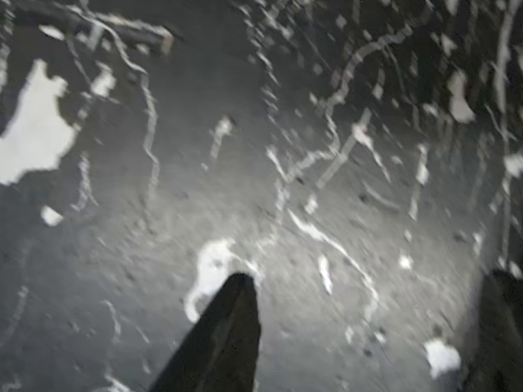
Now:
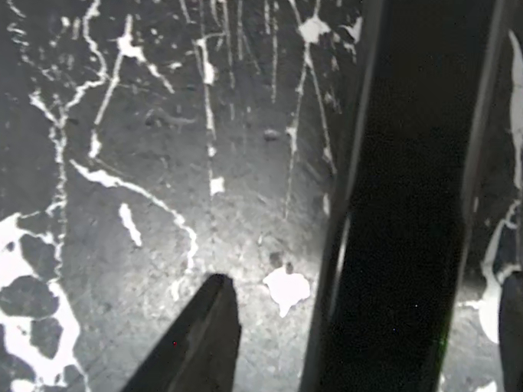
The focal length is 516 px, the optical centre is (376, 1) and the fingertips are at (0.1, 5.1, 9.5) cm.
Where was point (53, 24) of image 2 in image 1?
[302, 97]
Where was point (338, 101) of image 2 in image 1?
[522, 227]
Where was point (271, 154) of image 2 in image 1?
[456, 250]
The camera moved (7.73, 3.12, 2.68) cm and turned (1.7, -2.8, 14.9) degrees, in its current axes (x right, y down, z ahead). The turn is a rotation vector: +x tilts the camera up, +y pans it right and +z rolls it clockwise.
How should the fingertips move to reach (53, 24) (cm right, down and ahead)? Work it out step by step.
Same point in image 1: (302, 97)
Lens distortion: small
Without the rotation = (302, 97) rotated by (-1.7, 2.8, -14.9) degrees = (356, 125)
Parallax in x = 356 − 53 = 303 px
Pixels from centre = 356 − 376 = -20 px
Depth = (focal length × move right − pixels from centre × move ahead) ÷ parallax = (516 × 7.73 − (-20) × 2.68) ÷ 303 = (3988.68 − (-53.6)) ÷ 303 = 4042.28 ÷ 303 = 13.3 cm
Right of the camera = (x − centre x) × depth ÷ focal length = (53 − 376) × 13.3 ÷ 516 = -8.3 cm
Down from the camera = (y − centre y) × depth ÷ focal length = (24 − 1) × 13.3 ÷ 516 = 0.6 cm
From the fingertips = (right, down, depth) − fingertips = (-8.3, 0.6, 13.3) − (0.1, 5.1, 9.5) = (-8.4, -4.5, 3.8) cm
Between the fingers? no
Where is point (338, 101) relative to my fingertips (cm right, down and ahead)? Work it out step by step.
Same point in image 1: (522, 227)
Lens distortion: small
Without the rotation = (522, 227) rotated by (-1.7, 2.8, -14.9) degrees = (609, 199)
Parallax in x = 609 − 338 = 271 px
Pixels from centre = 609 − 376 = 233 px
Depth = (focal length × move right − pixels from centre × move ahead) ÷ parallax = (516 × 7.73 − 233 × 2.68) ÷ 271 = (3988.68 − 624.44) ÷ 271 = 3364.24 ÷ 271 = 12.4 cm
Right of the camera ≈ -0.9 cm
Down from the camera ≈ 2.2 cm
From the fingertips = (right, down, depth) − fingertips = (-0.9, 2.2, 12.4) − (0.1, 5.1, 9.5) = (-1.0, -2.9, 2.9) cm
Between the fingers? no
